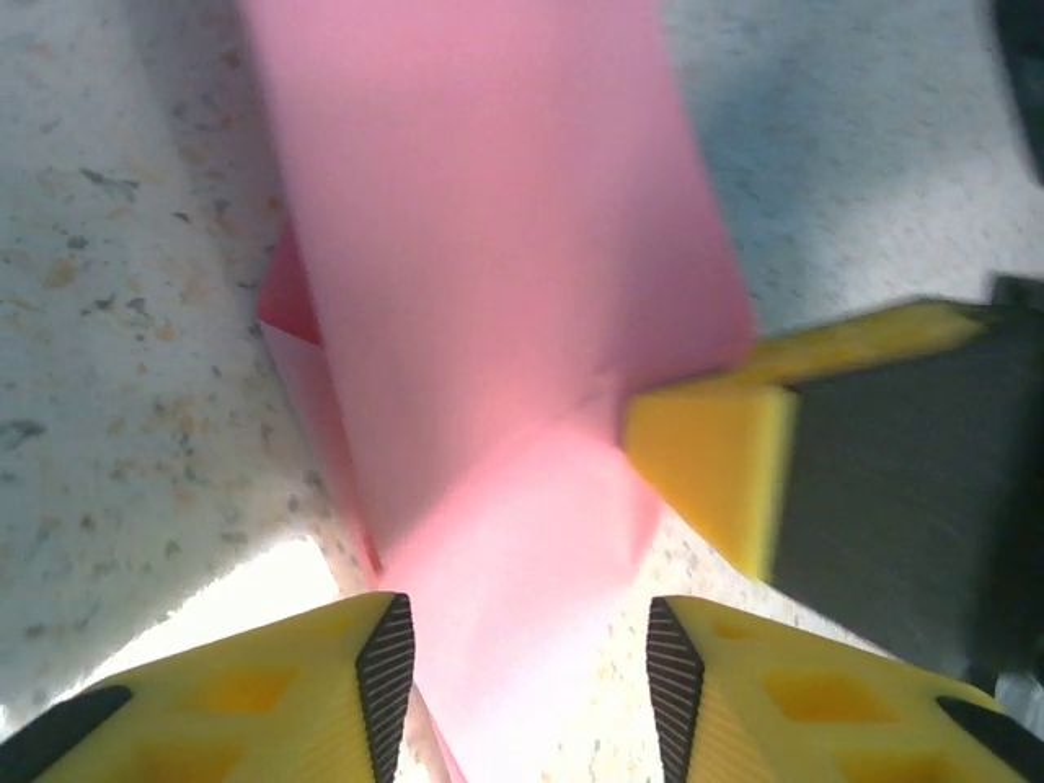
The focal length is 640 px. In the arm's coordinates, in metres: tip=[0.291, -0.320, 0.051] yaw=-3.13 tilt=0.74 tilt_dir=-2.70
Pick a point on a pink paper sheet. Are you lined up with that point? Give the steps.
Pink paper sheet: at (513, 265)
Where the gripper would land if lowered straight down: (406, 541)
Offset right in the image ≈ 0.024 m
Offset up in the image ≈ 0.053 m
Image right, in the arm's axes = (cos(yaw), sin(yaw)) = (cos(-3.13), sin(-3.13)) = (-1.000, -0.012)
Image up, in the arm's axes = (-sin(yaw), cos(yaw)) = (0.012, -1.000)
Move = offset right × image right + offset up × image up = 0.024 × (-1.000, -0.012) + 0.053 × (0.012, -1.000) = (-0.023, -0.053) m
Target = tip + move = (0.291, -0.320) + (-0.023, -0.053) = (0.268, -0.373) m
Distance to move = √((-0.023)² + (-0.053)²) = 0.058 m
Lined up (within 0.02 m)? 0.058 ≥ 0.02, so no
